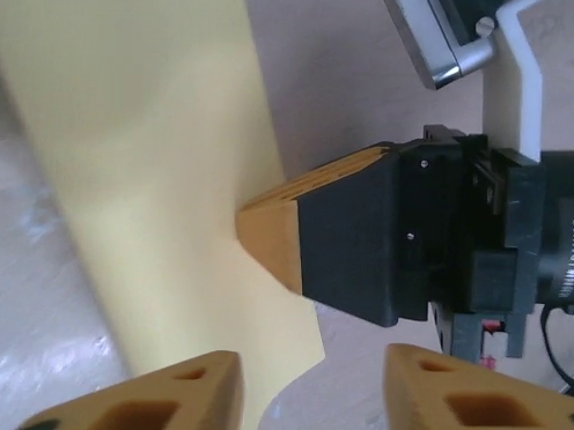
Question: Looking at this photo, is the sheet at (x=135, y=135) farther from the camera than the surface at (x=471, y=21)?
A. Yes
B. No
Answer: A

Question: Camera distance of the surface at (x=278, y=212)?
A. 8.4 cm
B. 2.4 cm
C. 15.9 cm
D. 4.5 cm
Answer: C

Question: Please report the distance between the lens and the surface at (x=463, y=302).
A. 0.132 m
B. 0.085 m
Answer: A

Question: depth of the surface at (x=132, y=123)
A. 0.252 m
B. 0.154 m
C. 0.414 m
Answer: B

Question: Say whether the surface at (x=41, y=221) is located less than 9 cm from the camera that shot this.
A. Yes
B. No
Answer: B

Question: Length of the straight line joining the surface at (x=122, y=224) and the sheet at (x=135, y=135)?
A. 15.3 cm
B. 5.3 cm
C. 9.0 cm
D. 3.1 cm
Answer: D

